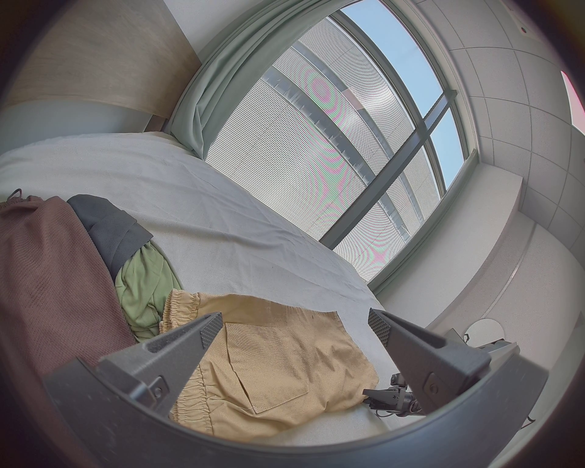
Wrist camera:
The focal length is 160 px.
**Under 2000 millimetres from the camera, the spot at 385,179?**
Yes

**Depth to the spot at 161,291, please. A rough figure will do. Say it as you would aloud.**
One hundred fifty-eight millimetres

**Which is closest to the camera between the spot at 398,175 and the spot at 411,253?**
The spot at 398,175

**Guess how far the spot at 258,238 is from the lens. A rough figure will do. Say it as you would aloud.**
Five hundred sixty-four millimetres

